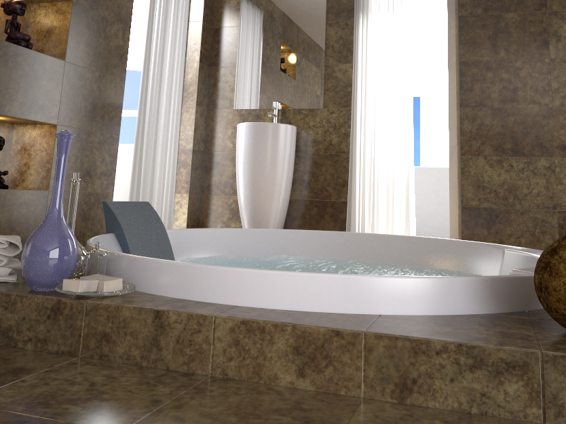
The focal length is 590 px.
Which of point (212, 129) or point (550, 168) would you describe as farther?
point (212, 129)

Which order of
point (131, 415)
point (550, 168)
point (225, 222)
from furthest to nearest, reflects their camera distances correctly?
point (225, 222)
point (550, 168)
point (131, 415)

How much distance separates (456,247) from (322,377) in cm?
173

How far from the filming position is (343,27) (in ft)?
14.9

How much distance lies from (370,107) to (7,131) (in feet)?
8.19

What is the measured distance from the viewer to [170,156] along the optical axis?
4330mm

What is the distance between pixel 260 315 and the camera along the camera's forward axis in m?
1.40

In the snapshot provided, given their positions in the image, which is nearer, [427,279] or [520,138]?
[427,279]

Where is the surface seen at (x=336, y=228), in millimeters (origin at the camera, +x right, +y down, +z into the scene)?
(404, 115, 4579)

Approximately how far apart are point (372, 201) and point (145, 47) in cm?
198

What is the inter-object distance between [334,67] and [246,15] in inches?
36.5

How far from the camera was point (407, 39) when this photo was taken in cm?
433

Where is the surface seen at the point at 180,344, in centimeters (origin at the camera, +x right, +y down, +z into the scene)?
(-23, 28, 141)

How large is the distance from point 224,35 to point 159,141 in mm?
1266

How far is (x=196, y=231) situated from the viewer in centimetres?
293

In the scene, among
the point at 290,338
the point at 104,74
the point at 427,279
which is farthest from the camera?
the point at 104,74

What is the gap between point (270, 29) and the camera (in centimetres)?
472

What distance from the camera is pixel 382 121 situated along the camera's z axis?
174 inches

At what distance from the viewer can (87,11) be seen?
3.35 m

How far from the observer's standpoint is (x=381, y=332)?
127cm

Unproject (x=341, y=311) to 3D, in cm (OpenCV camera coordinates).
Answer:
(14, 22, 146)

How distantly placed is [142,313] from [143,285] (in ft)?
0.68

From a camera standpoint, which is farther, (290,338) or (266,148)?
(266,148)
